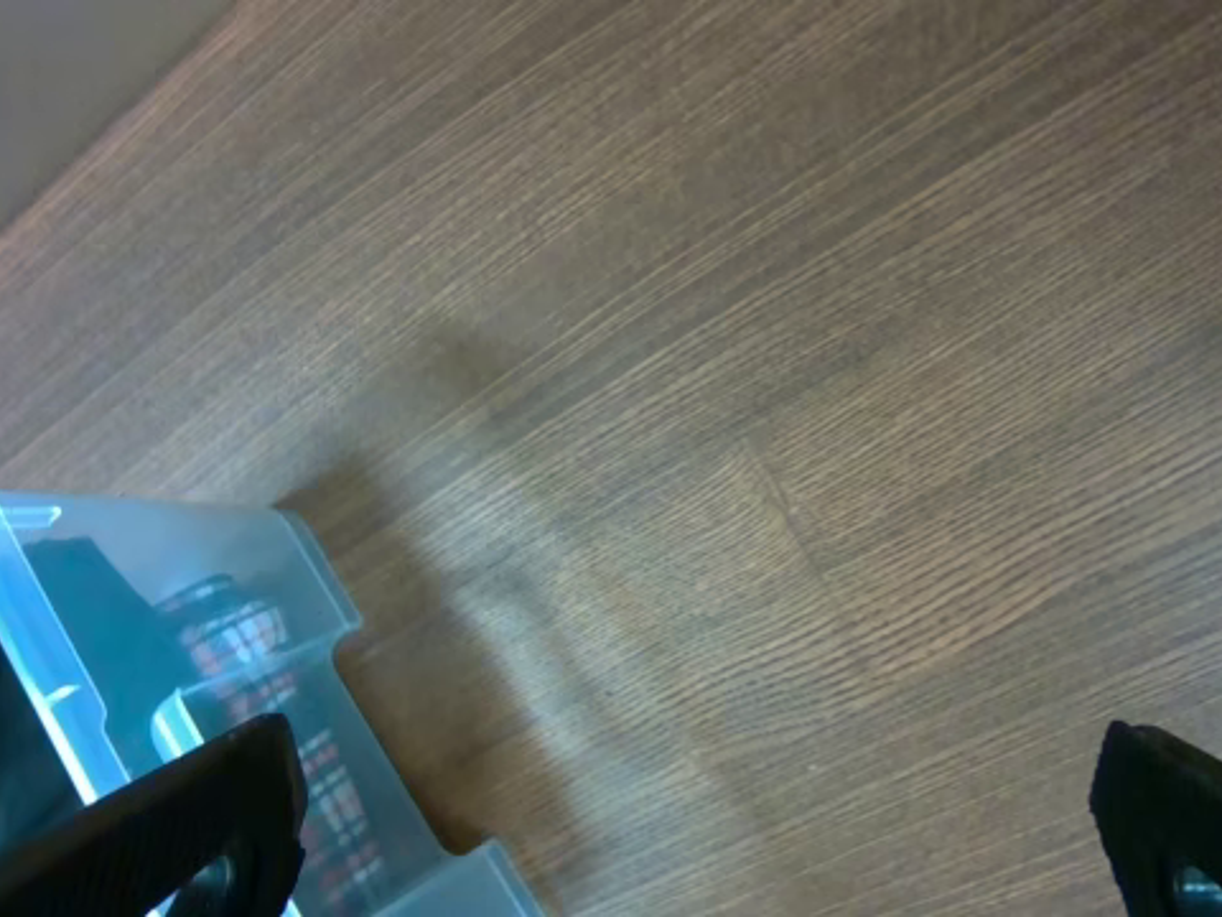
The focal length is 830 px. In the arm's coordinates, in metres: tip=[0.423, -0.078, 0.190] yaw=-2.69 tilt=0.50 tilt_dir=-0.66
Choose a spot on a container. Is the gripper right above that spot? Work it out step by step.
Container: at (169, 607)
Spot straight below the gripper: (857, 564)
Error right in the image ≈ -0.230 m
Error up in the image ≈ -0.015 m
Image right, in the arm's axes = (cos(yaw), sin(yaw)) = (cos(-2.69), sin(-2.69)) = (-0.900, -0.436)
Image up, in the arm's axes = (-sin(yaw), cos(yaw)) = (0.436, -0.900)
Move = error right × image right + error up × image up = -0.230 × (-0.900, -0.436) + (-0.015) × (0.436, -0.900) = (0.200, 0.114) m
Goal = tip + move = (0.423, -0.078) + (0.200, 0.114) = (0.623, 0.036) m
Length of the move = √(0.200² + 0.114²) = 0.230 m
Lined up (within 0.02 m)? 0.230 ≥ 0.02, so no
